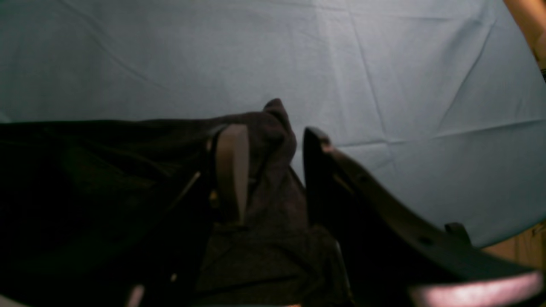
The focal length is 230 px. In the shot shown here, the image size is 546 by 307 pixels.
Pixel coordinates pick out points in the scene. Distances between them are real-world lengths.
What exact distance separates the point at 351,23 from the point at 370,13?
59 millimetres

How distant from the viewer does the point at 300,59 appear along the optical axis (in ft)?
1.16

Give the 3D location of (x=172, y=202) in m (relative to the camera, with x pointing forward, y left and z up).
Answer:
(0.071, 0.031, -0.015)

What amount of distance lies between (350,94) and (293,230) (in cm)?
22.7

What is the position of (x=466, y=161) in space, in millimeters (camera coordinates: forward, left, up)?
(382, -320, -12)

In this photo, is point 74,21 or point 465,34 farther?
point 465,34

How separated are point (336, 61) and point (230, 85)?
181mm

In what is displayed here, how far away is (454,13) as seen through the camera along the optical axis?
1.647 ft

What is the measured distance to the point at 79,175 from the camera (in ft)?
0.68

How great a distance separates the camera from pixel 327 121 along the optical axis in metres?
0.34

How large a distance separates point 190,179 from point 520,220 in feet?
1.74

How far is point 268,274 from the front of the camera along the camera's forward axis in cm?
24.3

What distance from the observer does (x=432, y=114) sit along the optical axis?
39.6cm

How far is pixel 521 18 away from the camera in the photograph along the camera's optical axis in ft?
1.94

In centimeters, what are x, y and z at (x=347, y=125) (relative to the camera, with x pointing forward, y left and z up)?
(34.2, -10.9, 4.2)

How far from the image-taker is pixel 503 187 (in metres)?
0.39

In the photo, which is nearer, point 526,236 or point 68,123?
point 68,123

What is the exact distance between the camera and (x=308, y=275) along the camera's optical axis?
0.25 metres

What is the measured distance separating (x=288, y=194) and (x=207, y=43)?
0.23 metres

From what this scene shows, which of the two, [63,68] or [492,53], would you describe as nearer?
[63,68]

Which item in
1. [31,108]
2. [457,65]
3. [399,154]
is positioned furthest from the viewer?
[457,65]

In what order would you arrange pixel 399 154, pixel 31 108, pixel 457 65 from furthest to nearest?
pixel 457 65 → pixel 399 154 → pixel 31 108

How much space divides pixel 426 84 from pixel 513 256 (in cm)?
30.6
